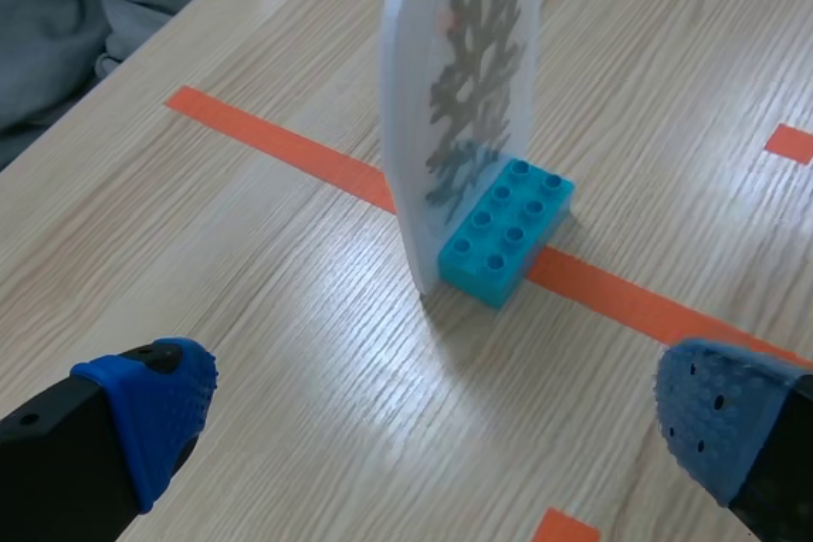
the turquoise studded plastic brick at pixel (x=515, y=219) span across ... 3.4 cm
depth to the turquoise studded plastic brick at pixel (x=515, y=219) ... 24.4 cm
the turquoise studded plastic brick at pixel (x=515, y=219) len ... 6.6 cm
